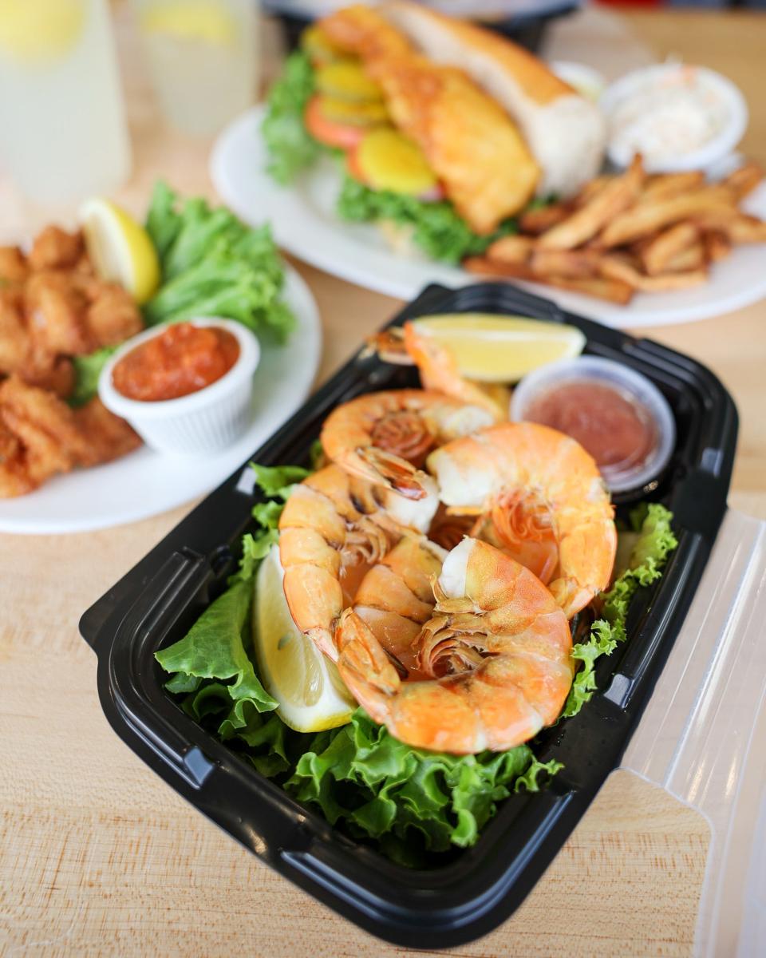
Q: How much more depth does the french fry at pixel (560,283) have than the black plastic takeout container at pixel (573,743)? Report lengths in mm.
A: roughly 197 mm
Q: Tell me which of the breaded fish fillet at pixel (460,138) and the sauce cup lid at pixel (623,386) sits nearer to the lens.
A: the sauce cup lid
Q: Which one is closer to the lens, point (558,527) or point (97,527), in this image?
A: point (558,527)
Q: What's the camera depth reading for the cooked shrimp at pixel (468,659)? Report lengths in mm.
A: roughly 326 mm
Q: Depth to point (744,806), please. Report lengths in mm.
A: roughly 319 mm
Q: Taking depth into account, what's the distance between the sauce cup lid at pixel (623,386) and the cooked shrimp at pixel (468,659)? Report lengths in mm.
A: roughly 151 mm
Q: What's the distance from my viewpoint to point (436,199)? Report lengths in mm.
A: roughly 565 mm
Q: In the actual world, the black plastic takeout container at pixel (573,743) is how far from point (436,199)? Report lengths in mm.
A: roughly 329 mm
